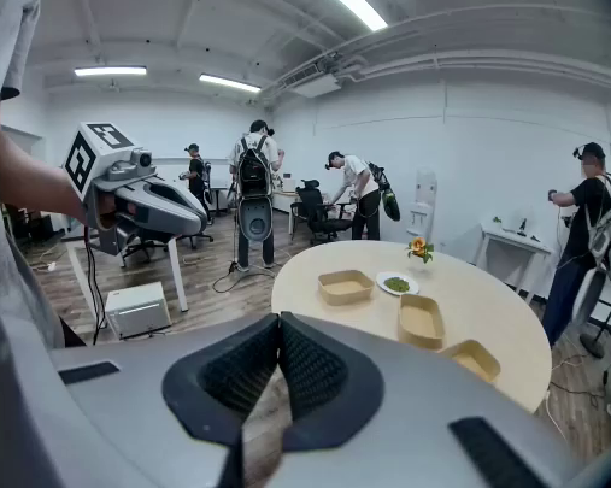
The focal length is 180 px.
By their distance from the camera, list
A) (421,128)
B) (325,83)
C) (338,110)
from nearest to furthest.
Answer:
(421,128) < (325,83) < (338,110)

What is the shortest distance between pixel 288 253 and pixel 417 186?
2.198 meters

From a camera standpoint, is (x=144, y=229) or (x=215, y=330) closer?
(x=215, y=330)

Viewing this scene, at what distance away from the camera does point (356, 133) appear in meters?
3.062

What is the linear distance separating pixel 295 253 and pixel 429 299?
2.284m

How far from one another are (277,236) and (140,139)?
3738mm

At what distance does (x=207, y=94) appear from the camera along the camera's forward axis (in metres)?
3.217

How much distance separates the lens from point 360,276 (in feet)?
2.057

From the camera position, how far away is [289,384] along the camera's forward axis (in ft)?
0.319

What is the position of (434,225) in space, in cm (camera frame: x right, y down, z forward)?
(195.7, -23.7, 250.3)

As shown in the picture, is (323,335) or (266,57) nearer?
(323,335)

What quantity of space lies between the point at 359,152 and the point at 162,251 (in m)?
3.726

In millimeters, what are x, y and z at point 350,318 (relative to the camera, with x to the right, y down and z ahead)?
(121, 201, 478)

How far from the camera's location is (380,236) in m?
3.174

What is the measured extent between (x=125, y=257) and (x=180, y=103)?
3.709 meters

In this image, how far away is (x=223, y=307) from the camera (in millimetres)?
1472

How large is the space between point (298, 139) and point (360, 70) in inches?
90.81

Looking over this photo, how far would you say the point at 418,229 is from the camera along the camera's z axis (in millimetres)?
2554

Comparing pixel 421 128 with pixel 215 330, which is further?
pixel 421 128

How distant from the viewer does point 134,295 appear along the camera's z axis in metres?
0.956

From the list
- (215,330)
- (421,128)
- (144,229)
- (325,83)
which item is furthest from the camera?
(325,83)

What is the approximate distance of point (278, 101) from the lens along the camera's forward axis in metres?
4.371

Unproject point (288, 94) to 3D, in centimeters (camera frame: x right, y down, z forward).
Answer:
(-36.7, -408.8, 405.2)
